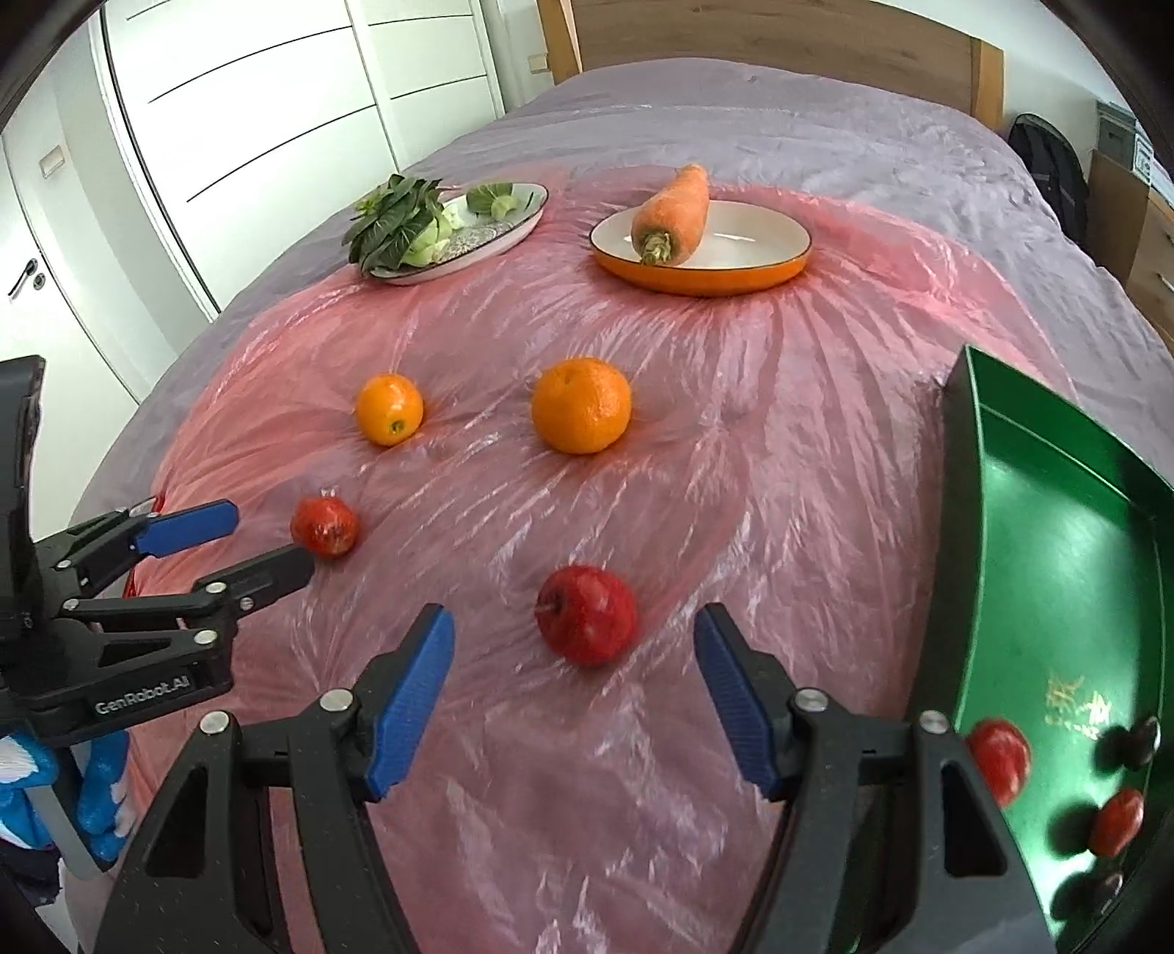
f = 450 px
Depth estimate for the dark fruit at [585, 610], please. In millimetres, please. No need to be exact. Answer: 136 millimetres
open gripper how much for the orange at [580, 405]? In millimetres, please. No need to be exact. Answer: 43 millimetres
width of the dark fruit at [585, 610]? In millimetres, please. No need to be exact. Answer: 33 millimetres
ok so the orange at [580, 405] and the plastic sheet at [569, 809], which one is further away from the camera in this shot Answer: the orange
